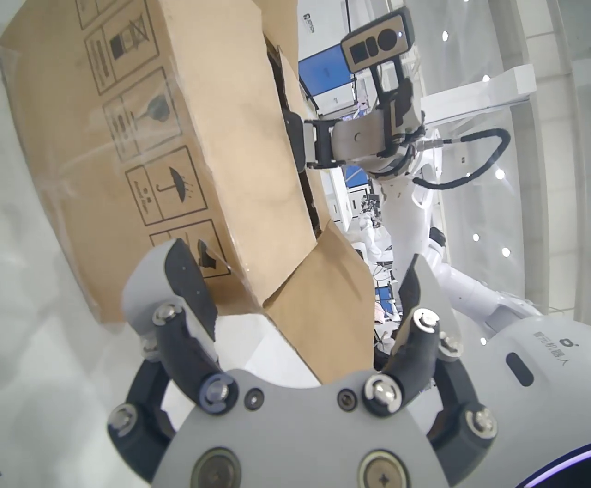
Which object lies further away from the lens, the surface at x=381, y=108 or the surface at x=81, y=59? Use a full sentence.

Comparing how far the surface at x=381, y=108 and the surface at x=81, y=59 are from the camera, the farther is the surface at x=381, y=108.

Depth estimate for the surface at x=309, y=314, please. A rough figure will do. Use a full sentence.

The distance from the camera to the surface at x=309, y=314 is 159 millimetres.

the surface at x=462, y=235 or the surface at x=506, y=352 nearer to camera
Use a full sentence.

Of the surface at x=462, y=235 and the surface at x=506, y=352, the camera is closer to the surface at x=506, y=352.

